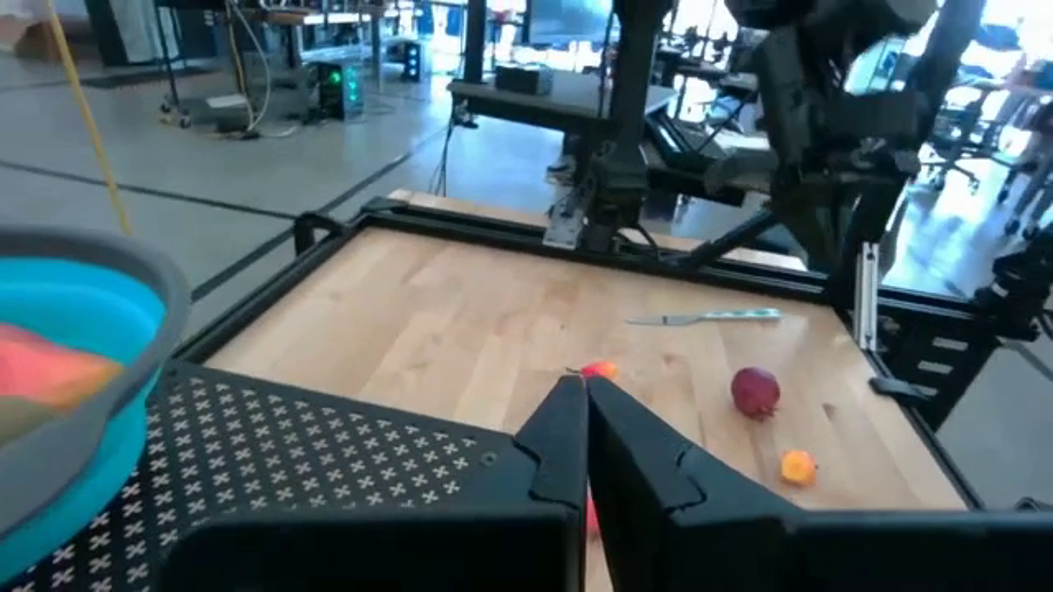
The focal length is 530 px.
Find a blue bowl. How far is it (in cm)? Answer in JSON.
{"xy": [92, 290], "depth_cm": 26.4}
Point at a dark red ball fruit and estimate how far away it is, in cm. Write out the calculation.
Location: (754, 385)
Edges: (747, 415), (762, 370)
Span in pixels = sqrt((762 - 747)^2 + (415 - 370)^2) = 47 px
True span: about 4.8 cm
Depth = focal length * true span / span in pixels = 530 * 4.8 / 47 = 54.1 cm
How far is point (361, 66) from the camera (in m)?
5.14
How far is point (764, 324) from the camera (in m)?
0.71
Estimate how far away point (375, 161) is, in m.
3.99
